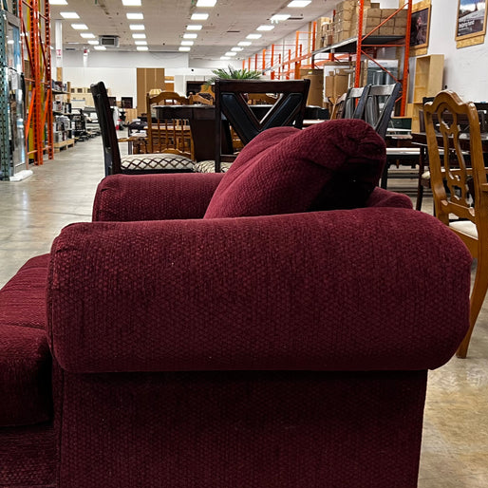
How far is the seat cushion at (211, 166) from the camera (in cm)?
459.8
